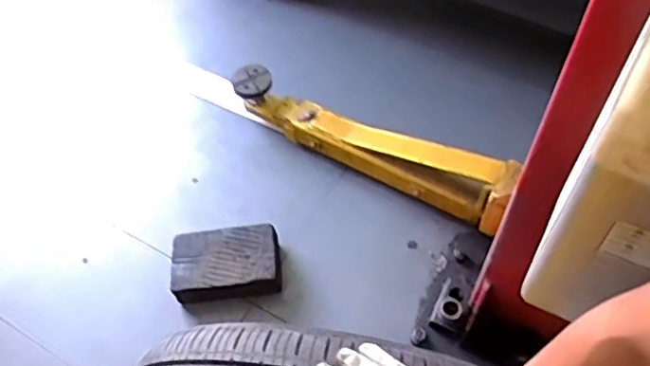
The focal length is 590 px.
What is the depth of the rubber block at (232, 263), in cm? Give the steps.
Edge pixels: (170, 273), (281, 259)
True size ~ 27.6 cm
Apparent size = sqrt((281 - 170)**2 + (273 - 259)**2) = 112 px
Depth = focal length * true size / apparent size = 590 * 27.6 / 112 = 145.4 cm
